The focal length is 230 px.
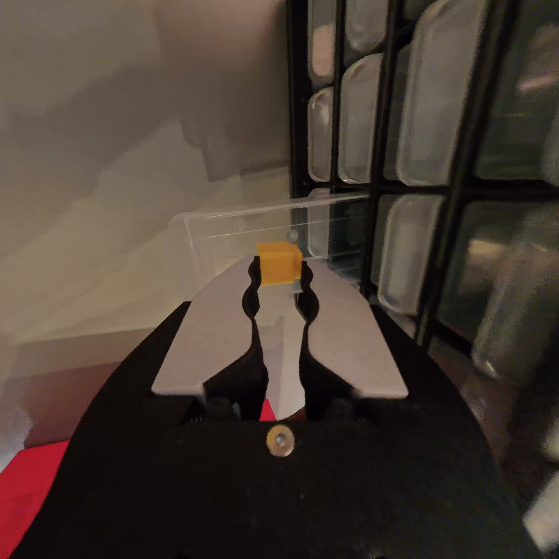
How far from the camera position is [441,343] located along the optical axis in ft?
0.343

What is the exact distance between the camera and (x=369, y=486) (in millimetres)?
43

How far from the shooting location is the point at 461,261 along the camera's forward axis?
0.296ft

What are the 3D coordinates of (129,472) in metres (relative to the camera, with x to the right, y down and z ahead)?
(-0.028, 0.037, 0.044)

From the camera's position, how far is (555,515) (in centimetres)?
6.9

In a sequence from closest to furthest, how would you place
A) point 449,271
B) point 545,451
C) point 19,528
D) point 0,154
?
point 545,451 < point 449,271 < point 0,154 < point 19,528

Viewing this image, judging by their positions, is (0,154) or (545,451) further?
(0,154)

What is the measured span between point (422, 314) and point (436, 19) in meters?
0.106

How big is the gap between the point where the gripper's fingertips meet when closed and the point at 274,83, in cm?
15.5

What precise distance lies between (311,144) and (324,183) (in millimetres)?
29

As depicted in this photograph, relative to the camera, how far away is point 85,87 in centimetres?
16.0

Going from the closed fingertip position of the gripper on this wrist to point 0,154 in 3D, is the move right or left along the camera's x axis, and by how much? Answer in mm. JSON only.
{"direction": "left", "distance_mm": 191}

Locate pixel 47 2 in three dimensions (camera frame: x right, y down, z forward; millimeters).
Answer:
(-140, -167, 141)

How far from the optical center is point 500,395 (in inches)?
3.15

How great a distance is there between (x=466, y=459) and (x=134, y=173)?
24.0cm

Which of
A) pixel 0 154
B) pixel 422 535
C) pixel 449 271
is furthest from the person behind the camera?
pixel 0 154

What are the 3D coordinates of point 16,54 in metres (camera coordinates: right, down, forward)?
(-0.163, -0.139, 0.146)

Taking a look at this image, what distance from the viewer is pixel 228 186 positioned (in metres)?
0.209

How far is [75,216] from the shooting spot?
18.5 cm

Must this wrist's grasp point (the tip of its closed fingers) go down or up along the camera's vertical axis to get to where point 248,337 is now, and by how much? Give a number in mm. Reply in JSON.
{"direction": "down", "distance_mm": 29}

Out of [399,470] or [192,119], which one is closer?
[399,470]

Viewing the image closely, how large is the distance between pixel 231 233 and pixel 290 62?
0.139m

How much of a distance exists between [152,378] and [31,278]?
0.213m

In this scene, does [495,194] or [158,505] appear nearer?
[158,505]

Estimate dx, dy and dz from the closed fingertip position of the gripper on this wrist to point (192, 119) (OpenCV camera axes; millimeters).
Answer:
(-68, -115, 39)

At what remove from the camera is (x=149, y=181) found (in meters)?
0.191
